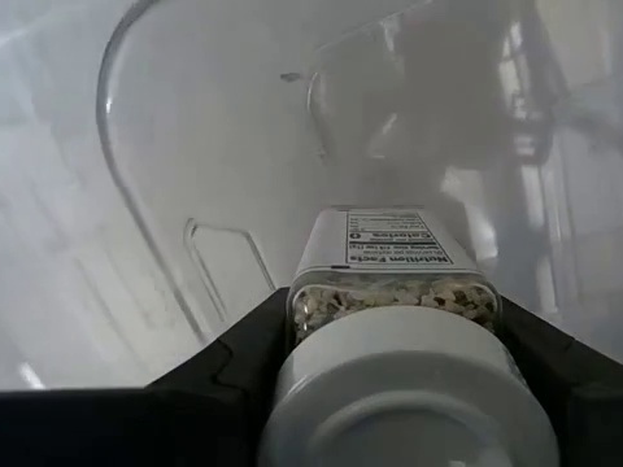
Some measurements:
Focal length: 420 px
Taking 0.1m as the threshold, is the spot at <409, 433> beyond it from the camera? No.
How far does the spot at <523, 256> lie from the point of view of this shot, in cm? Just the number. 19.3
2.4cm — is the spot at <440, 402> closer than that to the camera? No.
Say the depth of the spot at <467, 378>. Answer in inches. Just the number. 2.3
